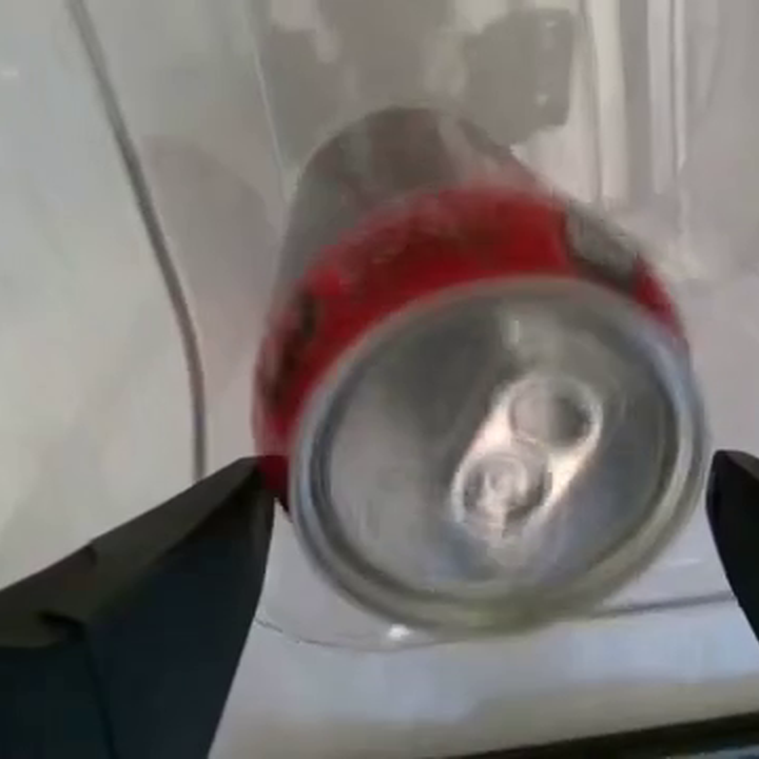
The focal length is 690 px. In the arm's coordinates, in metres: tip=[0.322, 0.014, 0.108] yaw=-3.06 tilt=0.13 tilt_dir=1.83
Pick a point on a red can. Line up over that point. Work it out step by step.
Red can: pixel (477, 401)
Going straight down, the gripper lands at: (502, 496)
Gap right in the image ≈ -0.005 m
Gap up in the image ≈ 0.018 m
Image right, in the arm's axes = (cos(yaw), sin(yaw)) = (cos(-3.06), sin(-3.06)) = (-0.997, -0.082)
Image up, in the arm's axes = (-sin(yaw), cos(yaw)) = (0.082, -0.997)
Move = gap right × image right + gap up × image up = -0.005 × (-0.997, -0.082) + 0.018 × (0.082, -0.997) = (0.006, -0.018) m
Goal = tip + move = (0.322, 0.014) + (0.006, -0.018) = (0.328, -0.004) m
Length of the move = √(0.006² + (-0.018)²) = 0.019 m
Lined up before the move (within 0.02 m)? 0.019 < 0.02, so yes
